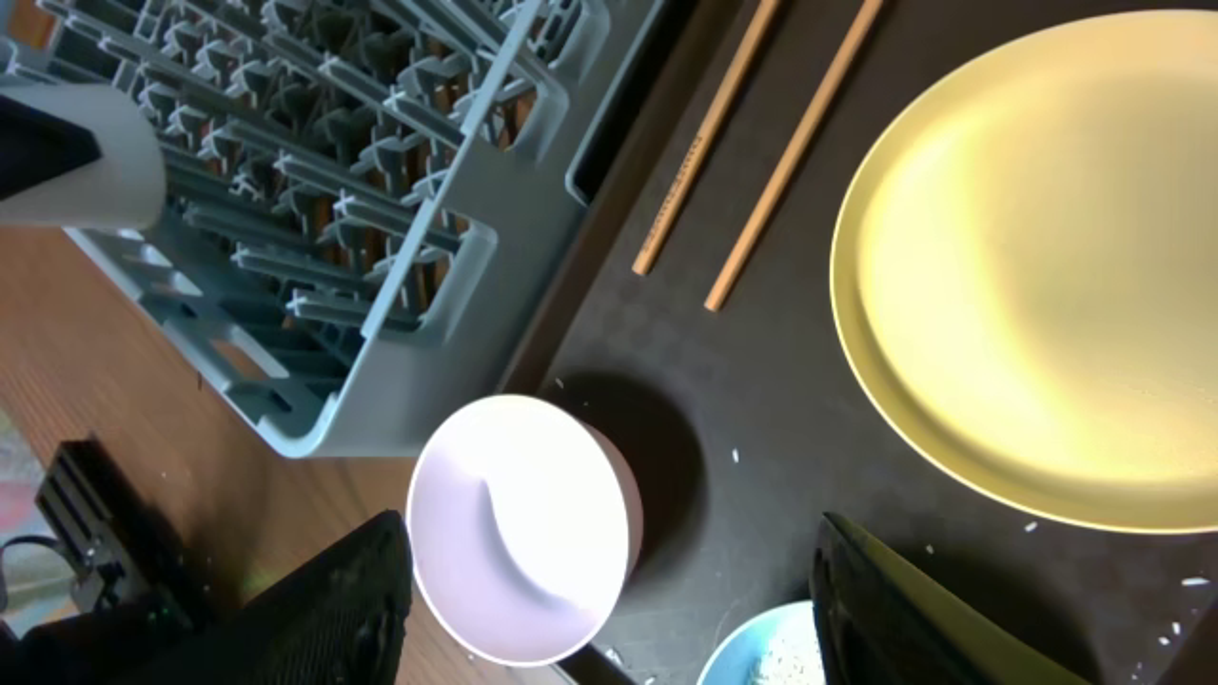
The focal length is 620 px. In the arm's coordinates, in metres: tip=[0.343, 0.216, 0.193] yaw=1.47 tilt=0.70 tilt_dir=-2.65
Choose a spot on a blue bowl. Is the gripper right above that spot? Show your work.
Blue bowl: pixel (743, 649)
Going straight down, the gripper lands at: (794, 477)
Error right in the picture ≈ -0.018 m
Error up in the picture ≈ -0.068 m
Picture right, in the arm's axes = (cos(yaw), sin(yaw)) = (cos(1.47), sin(1.47)) = (0.101, 0.995)
Picture up, in the arm's axes = (-sin(yaw), cos(yaw)) = (-0.995, 0.101)
Move = error right · picture right + error up · picture up = -0.018 · (0.101, 0.995) + (-0.068) · (-0.995, 0.101) = (0.066, -0.025) m
Goal = tip + move = (0.343, 0.216) + (0.066, -0.025) = (0.409, 0.191) m
Distance to move = √(0.066² + (-0.025)²) = 0.071 m
Lined up (within 0.02 m)? 0.071 ≥ 0.02, so no
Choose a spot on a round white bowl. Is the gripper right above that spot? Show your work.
Round white bowl: pixel (522, 503)
Going straight down, the gripper lands at: (794, 477)
Error right in the picture ≈ -0.138 m
Error up in the picture ≈ -0.019 m
Picture right, in the arm's axes = (cos(yaw), sin(yaw)) = (cos(1.47), sin(1.47)) = (0.101, 0.995)
Picture up, in the arm's axes = (-sin(yaw), cos(yaw)) = (-0.995, 0.101)
Move = error right · picture right + error up · picture up = -0.138 · (0.101, 0.995) + (-0.019) · (-0.995, 0.101) = (0.005, -0.139) m
Goal = tip + move = (0.343, 0.216) + (0.005, -0.139) = (0.348, 0.077) m
Distance to move = √(0.005² + (-0.139)²) = 0.139 m
Lined up (within 0.02 m)? 0.139 ≥ 0.02, so no
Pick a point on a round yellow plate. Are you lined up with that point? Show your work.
Round yellow plate: pixel (1024, 276)
Going straight down, the gripper lands at: (794, 477)
Error right in the picture ≈ 0.090 m
Error up in the picture ≈ 0.080 m
Picture right, in the arm's axes = (cos(yaw), sin(yaw)) = (cos(1.47), sin(1.47)) = (0.101, 0.995)
Picture up, in the arm's axes = (-sin(yaw), cos(yaw)) = (-0.995, 0.101)
Move = error right · picture right + error up · picture up = 0.090 · (0.101, 0.995) + 0.080 · (-0.995, 0.101) = (-0.071, 0.098) m
Goal = tip + move = (0.343, 0.216) + (-0.071, 0.098) = (0.272, 0.314) m
Distance to move = √((-0.071)² + 0.098²) = 0.121 m
Lined up (within 0.02 m)? 0.121 ≥ 0.02, so no
